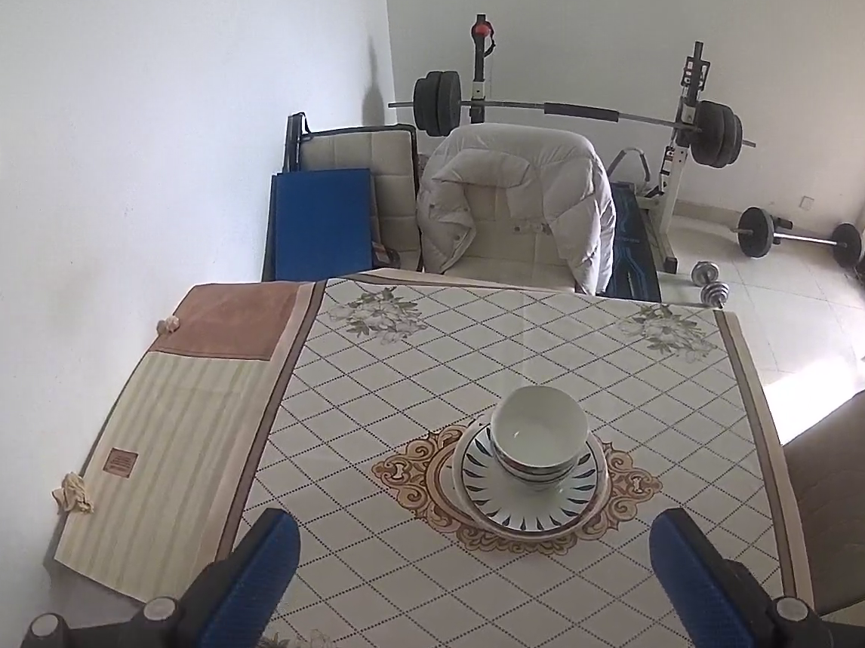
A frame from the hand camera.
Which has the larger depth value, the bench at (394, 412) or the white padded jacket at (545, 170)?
white padded jacket
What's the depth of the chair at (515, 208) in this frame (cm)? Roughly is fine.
122
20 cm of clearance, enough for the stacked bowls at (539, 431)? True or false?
true
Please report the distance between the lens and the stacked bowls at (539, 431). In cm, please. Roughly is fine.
52
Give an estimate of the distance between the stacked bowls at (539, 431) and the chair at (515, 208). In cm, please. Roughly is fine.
89
